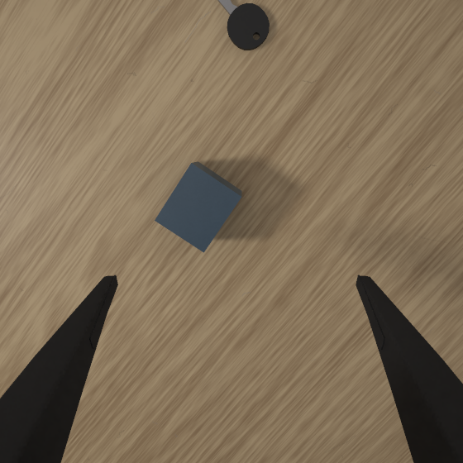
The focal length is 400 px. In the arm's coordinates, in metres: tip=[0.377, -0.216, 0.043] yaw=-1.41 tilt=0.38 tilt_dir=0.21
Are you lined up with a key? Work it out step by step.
Key: pixel (245, 24)
Where the gripper would land: (239, 233)
Error right in the picture ~ 0.004 m
Error up in the picture ~ 0.120 m
Picture right, in the arm's axes = (cos(yaw), sin(yaw)) = (cos(-1.41), sin(-1.41)) = (0.160, -0.987)
Picture up, in the arm's axes = (-sin(yaw), cos(yaw)) = (0.987, 0.160)
Move = error right * picture right + error up * picture up = 0.004 * (0.160, -0.987) + 0.120 * (0.987, 0.160) = (0.119, 0.015) m
Target = tip + move = (0.377, -0.216) + (0.119, 0.015) = (0.496, -0.201) m
Length of the move = sqrt(0.119**2 + 0.015**2) = 0.120 m
Lined up (within 0.02 m)? 0.120 >= 0.02, so no
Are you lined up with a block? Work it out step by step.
Block: pixel (199, 206)
Where the gripper would land: (239, 233)
Error right in the picture ~ -0.021 m
Error up in the picture ~ 0.022 m
Picture right, in the arm's axes = (cos(yaw), sin(yaw)) = (cos(-1.41), sin(-1.41)) = (0.160, -0.987)
Picture up, in the arm's axes = (-sin(yaw), cos(yaw)) = (0.987, 0.160)
Move = error right * picture right + error up * picture up = -0.021 * (0.160, -0.987) + 0.022 * (0.987, 0.160) = (0.018, 0.024) m
Target = tip + move = (0.377, -0.216) + (0.018, 0.024) = (0.395, -0.192) m
Length of the move = sqrt(0.018**2 + 0.024**2) = 0.030 m
Lined up (within 0.02 m)? 0.030 >= 0.02, so no
